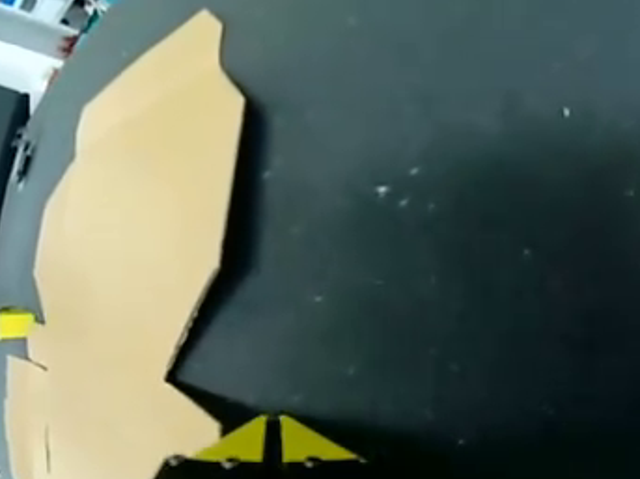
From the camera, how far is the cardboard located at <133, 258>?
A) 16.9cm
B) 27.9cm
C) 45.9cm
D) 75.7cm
A) 16.9cm
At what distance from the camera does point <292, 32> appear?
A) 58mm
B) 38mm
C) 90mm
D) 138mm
D) 138mm
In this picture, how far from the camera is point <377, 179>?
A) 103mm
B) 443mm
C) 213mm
A) 103mm
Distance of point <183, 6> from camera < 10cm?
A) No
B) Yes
A) No
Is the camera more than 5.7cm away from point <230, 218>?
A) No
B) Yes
B) Yes
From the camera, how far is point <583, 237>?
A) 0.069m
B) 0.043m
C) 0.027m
A) 0.069m
